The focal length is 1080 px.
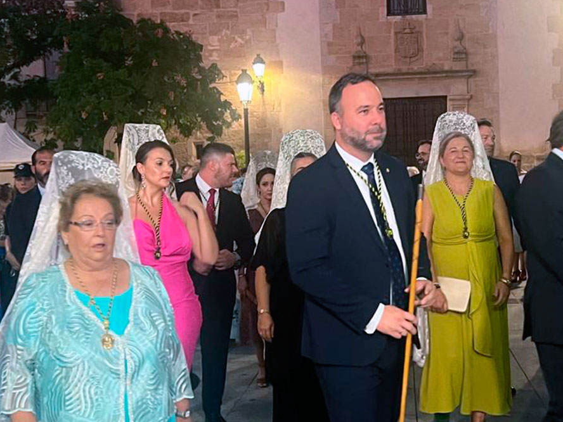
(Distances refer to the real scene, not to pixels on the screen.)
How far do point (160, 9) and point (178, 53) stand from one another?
4.25 m

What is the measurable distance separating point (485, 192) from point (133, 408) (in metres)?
3.71

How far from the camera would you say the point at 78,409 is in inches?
146

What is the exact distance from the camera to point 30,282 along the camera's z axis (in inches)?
152

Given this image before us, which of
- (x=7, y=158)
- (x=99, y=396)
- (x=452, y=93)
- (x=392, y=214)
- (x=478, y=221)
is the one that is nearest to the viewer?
(x=99, y=396)

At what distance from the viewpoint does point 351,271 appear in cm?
426

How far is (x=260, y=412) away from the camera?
815cm

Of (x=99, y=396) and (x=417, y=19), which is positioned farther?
(x=417, y=19)

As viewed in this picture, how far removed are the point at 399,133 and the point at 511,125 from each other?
108 inches

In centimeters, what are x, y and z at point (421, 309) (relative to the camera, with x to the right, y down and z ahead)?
(66, 46, 509)

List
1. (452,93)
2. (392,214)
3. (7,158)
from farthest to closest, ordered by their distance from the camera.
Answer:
(452,93) > (7,158) > (392,214)

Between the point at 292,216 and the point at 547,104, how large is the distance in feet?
78.0

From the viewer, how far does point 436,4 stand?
88.8 feet

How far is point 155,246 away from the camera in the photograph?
20.0 ft

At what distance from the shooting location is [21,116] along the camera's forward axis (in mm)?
29689

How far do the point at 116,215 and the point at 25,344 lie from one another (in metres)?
0.56

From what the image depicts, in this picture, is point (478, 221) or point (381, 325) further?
point (478, 221)

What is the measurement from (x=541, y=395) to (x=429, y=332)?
6.40 ft

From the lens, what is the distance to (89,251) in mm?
3792

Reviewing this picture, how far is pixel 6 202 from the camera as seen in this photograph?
12387 mm

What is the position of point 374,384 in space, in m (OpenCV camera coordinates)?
(0.36, 0.67, 4.19)

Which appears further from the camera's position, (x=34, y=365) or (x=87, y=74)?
(x=87, y=74)

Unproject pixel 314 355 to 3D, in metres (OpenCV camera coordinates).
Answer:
(0.13, 0.58, 4.30)
